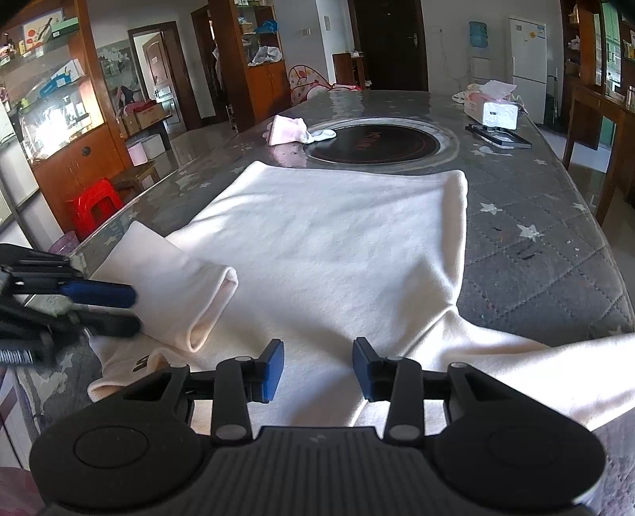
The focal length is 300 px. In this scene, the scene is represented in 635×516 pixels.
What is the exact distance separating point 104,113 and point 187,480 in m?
2.366

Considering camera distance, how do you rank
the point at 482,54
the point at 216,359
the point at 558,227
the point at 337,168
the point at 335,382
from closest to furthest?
the point at 335,382 → the point at 216,359 → the point at 558,227 → the point at 337,168 → the point at 482,54

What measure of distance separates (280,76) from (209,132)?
1.350 m

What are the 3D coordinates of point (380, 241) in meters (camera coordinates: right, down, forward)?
(0.052, -0.027, 0.237)

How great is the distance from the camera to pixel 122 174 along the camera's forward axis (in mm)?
1686

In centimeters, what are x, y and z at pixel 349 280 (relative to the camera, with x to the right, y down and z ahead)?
(2.3, 0.4, 21.0)

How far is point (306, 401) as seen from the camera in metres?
0.149

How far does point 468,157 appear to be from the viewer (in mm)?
364

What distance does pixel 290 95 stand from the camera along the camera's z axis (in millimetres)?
3378

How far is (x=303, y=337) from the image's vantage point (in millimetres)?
179

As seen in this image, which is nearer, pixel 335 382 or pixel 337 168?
pixel 335 382

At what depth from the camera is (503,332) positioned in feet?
0.532

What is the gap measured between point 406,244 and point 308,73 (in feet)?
12.528

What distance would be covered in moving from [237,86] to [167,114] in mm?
1326

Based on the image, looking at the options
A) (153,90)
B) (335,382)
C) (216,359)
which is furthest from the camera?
(153,90)

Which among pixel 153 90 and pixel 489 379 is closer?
pixel 489 379

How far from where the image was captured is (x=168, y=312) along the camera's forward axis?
0.195 m

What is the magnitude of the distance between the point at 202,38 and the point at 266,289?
4.813 metres

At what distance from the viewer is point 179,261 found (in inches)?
9.19

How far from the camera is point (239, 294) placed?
217mm

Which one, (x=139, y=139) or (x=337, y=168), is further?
(x=139, y=139)

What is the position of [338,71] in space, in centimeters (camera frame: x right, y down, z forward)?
(27.6, -265.7, 318.7)

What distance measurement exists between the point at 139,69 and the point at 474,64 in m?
4.796
